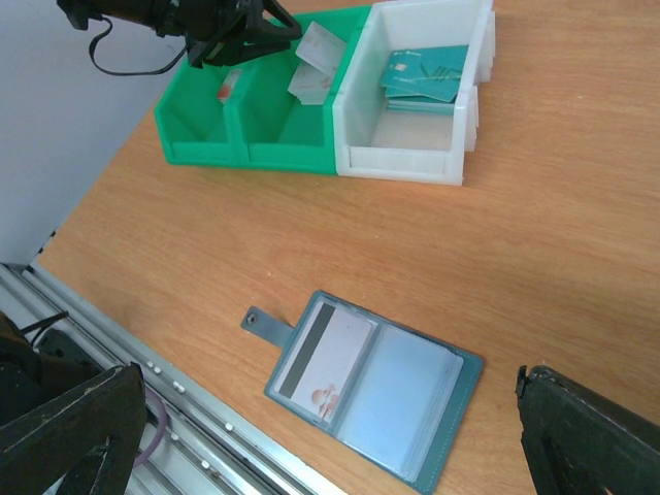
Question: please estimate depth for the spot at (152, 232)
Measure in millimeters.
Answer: Roughly 506 mm.

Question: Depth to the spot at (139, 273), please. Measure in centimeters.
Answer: Roughly 48.0 cm.

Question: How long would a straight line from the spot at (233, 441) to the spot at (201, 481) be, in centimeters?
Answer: Roughly 4.0 cm.

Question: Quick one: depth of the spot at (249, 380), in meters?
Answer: Roughly 0.369 m.

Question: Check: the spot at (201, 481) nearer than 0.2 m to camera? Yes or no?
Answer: No.

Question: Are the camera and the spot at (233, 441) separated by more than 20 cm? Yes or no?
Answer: Yes.

